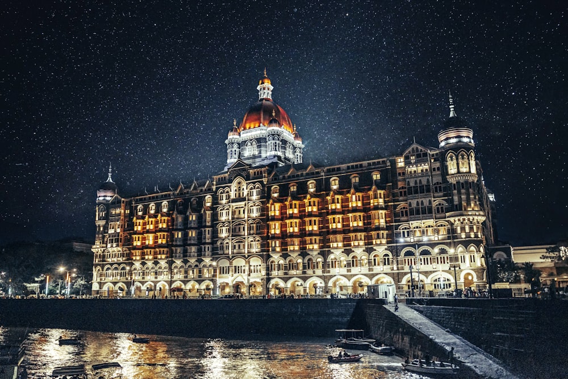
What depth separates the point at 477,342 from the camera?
41.4m

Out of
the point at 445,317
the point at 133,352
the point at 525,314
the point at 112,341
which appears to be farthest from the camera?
the point at 112,341

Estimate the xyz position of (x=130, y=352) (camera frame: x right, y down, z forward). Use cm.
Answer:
(-1875, 1989, 5788)

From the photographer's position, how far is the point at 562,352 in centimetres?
3180

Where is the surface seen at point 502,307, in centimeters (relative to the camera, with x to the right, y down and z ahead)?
(1769, 954, 3831)

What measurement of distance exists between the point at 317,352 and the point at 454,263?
36.2 meters

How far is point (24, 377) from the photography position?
124ft

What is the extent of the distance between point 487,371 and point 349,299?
31809 mm

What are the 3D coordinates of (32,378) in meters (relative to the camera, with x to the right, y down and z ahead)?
(-22.09, 16.59, 41.59)

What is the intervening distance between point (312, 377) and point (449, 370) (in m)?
11.6

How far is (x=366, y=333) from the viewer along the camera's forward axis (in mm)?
61062

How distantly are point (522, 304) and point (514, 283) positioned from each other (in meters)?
48.5

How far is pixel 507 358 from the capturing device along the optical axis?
120ft

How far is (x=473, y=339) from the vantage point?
41.9 metres

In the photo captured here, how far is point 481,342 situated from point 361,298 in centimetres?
2470

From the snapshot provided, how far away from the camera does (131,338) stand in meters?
71.3

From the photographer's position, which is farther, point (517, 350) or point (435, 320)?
point (435, 320)

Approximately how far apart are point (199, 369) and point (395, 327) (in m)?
20.7

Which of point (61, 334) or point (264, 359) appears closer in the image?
point (264, 359)

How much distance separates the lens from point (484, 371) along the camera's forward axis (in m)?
35.2

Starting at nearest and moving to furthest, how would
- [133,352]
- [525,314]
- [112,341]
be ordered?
[525,314]
[133,352]
[112,341]

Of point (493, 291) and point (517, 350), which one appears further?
point (493, 291)

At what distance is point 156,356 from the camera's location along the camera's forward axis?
54656 mm
